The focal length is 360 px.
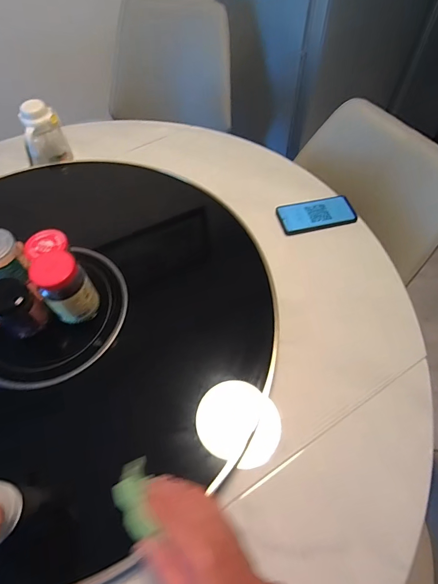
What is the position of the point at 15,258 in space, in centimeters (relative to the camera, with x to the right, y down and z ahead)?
(-34.3, -5.7, 59.9)

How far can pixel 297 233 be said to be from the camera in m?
0.777

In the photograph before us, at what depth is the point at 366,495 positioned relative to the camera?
1.782ft

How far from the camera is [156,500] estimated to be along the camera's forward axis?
380 mm

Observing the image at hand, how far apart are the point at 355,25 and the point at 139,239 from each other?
1.487 m

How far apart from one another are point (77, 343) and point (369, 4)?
1.447 metres

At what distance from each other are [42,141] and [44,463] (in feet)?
2.465

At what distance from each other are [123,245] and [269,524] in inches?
75.79

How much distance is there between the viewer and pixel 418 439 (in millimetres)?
570

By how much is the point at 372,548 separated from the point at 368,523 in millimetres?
30

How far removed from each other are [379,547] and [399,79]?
1518mm

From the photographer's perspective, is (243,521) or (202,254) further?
(202,254)

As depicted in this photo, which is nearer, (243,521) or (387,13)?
(243,521)

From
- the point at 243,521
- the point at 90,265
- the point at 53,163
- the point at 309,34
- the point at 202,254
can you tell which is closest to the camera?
the point at 243,521

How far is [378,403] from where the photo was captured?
596 millimetres

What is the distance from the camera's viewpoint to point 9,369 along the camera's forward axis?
582 mm

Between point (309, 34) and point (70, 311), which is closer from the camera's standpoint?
point (70, 311)

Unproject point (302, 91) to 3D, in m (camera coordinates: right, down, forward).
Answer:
(0.286, -0.684, 1.215)

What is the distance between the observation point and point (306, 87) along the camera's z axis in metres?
1.197

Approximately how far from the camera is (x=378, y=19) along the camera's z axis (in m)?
1.241

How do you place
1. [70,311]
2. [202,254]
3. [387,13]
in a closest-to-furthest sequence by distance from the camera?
[70,311], [387,13], [202,254]

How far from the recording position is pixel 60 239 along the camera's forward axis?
1.888 ft

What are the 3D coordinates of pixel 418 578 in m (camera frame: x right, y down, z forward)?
(0.404, 0.582, 0.720)
